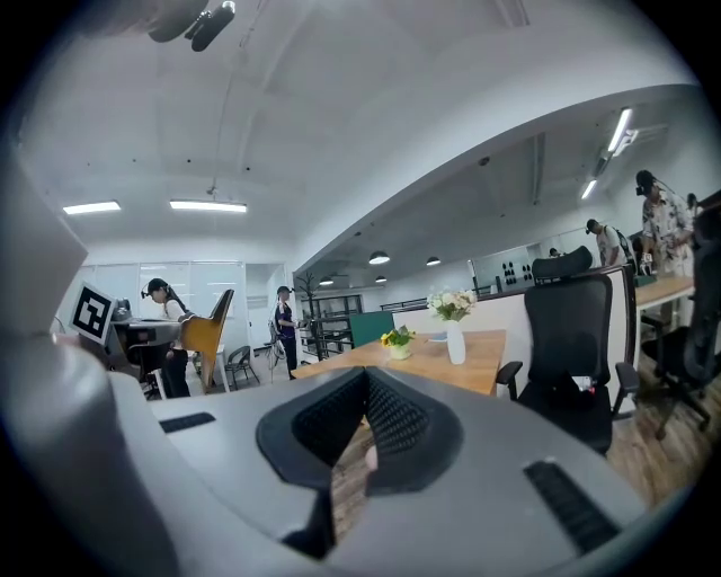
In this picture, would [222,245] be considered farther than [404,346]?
Yes

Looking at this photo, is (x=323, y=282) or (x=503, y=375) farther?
(x=323, y=282)

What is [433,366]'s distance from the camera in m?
0.701

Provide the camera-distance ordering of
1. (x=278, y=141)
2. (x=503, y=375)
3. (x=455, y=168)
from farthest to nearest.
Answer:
(x=278, y=141), (x=455, y=168), (x=503, y=375)

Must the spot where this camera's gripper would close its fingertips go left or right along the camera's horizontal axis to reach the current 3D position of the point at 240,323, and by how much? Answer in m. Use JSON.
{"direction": "left", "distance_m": 2.454}

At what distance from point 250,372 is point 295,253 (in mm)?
2720

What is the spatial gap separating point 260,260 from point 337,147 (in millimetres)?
2760

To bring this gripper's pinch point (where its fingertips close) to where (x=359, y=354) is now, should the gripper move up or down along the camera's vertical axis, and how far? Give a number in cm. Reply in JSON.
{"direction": "down", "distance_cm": 43.3}

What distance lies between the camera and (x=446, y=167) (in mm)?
1236

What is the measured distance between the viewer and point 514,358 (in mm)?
857

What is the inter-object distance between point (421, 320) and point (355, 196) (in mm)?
1741

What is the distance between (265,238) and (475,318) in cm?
418.7

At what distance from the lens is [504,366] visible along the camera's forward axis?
2.231 feet

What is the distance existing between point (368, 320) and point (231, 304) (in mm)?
2868

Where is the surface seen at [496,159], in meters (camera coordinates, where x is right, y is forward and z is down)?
(2.689, 2.472, -2.554)

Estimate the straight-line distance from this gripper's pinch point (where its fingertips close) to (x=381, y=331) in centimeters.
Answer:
170.7

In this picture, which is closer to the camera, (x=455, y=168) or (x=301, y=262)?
(x=455, y=168)

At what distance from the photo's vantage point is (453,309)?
2.222 ft

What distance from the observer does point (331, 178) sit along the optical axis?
8.210 feet

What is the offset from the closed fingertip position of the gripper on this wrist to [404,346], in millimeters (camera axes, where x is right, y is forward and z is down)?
(230, 793, 296)

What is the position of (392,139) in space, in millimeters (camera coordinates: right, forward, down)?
(316, 1579, -1658)

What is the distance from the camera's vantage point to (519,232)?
403.6 centimetres

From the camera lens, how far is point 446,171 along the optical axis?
4.241 ft

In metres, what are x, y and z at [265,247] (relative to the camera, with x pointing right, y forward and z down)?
(-2.282, 3.513, -0.840)

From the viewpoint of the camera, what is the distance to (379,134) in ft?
5.597

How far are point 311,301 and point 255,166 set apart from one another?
2632 millimetres

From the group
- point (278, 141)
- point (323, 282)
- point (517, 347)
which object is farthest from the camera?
point (323, 282)
